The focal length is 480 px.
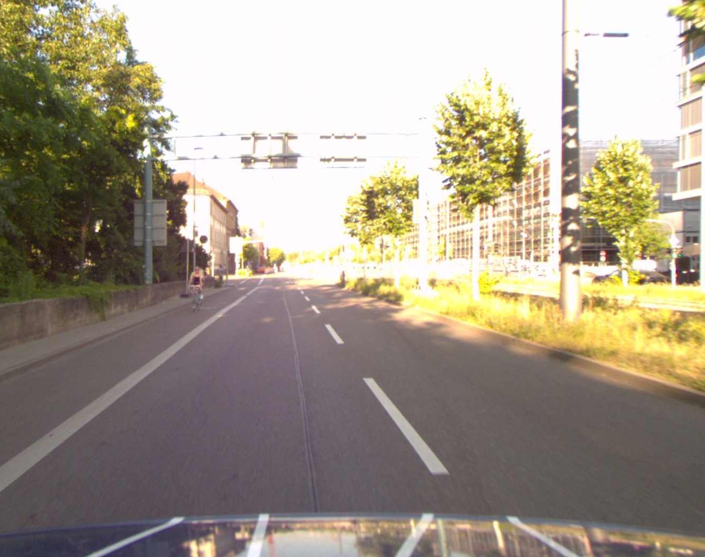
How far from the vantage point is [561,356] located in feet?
27.1

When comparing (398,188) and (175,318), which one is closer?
(175,318)

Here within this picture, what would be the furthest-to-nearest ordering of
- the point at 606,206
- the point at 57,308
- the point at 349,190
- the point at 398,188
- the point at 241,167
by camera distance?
the point at 349,190 > the point at 606,206 > the point at 398,188 > the point at 241,167 > the point at 57,308

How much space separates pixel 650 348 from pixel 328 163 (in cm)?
1363

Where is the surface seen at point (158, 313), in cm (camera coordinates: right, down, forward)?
(-673, 118, 1561)

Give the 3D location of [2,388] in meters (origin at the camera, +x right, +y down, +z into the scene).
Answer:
(-4.88, 1.54, 5.96)

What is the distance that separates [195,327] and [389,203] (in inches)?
557

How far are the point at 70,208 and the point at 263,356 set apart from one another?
13.9 meters

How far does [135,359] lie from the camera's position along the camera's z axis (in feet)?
26.9

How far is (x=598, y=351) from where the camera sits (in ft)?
27.7

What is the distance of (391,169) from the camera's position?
80.4 ft

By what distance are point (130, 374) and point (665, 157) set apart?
96.1 meters

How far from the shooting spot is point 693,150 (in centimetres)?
5395

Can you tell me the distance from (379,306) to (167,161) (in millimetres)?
10123

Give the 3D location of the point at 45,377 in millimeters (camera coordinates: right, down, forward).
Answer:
(-4779, 1543, 6772)

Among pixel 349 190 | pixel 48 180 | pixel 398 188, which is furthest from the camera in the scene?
pixel 349 190

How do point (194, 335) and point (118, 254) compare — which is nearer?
point (194, 335)

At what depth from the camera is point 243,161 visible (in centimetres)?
1905

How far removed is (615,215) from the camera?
26.3m

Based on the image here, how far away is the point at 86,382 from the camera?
654 centimetres

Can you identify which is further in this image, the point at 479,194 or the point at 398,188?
the point at 398,188

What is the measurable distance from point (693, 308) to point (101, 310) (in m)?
18.1

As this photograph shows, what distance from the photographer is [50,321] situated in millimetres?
9158
